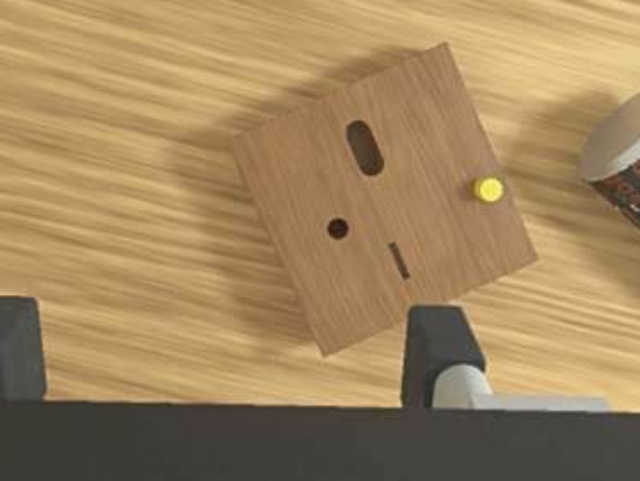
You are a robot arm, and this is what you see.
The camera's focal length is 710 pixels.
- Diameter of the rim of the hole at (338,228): 1.1cm
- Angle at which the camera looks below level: 81°
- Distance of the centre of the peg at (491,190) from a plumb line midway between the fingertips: 12.6cm
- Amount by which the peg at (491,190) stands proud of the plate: 1.0cm
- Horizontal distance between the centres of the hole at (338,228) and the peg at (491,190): 8.0cm
